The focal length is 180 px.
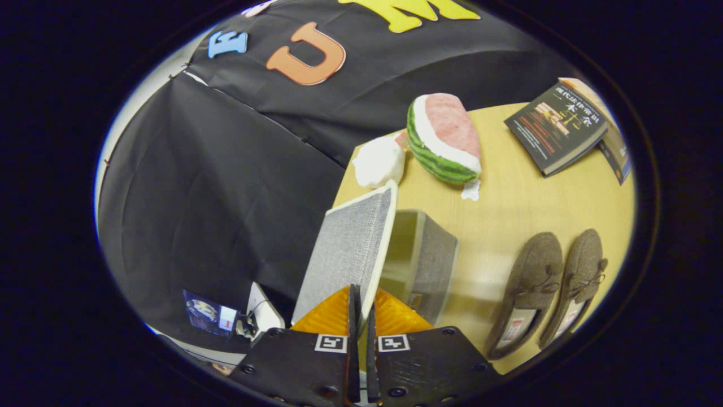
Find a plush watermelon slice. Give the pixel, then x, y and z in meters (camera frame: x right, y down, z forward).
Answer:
[443,139], at (0.139, -0.142, 0.291)

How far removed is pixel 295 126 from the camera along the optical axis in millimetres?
812

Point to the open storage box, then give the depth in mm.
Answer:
(423, 259), 189 mm

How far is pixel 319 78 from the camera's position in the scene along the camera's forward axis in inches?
20.47

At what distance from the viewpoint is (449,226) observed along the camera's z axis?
1.079 feet

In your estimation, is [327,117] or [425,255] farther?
[327,117]

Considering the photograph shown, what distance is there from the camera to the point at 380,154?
16.98 inches

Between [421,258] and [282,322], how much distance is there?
74.9 cm

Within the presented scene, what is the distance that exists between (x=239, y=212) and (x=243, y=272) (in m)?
0.425

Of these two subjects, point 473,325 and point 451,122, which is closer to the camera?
point 473,325

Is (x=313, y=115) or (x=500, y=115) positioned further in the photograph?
(x=313, y=115)

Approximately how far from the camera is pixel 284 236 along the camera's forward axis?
969 millimetres

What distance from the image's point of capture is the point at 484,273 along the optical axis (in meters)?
0.237

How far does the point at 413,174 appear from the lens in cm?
46.9

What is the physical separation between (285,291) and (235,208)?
70.0cm

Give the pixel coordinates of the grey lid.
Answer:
(350,249)

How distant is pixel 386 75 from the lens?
1.513 feet

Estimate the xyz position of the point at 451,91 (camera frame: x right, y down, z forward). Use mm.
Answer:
(283, -446, 438)

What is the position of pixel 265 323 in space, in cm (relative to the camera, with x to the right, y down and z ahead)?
(-50.2, 66.1, 60.9)

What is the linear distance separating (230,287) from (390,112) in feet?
4.572
